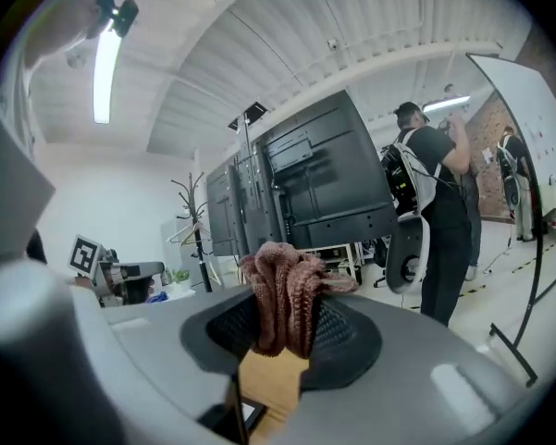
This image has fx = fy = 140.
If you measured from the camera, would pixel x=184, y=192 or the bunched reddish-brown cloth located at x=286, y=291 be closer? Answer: The bunched reddish-brown cloth located at x=286, y=291
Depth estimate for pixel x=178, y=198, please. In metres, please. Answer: ~1.971 metres
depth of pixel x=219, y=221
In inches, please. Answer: ~38.4 inches
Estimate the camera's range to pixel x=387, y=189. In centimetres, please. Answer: ~41.8 centimetres
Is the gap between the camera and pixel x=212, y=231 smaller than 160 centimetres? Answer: Yes
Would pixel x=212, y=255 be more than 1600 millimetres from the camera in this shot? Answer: No
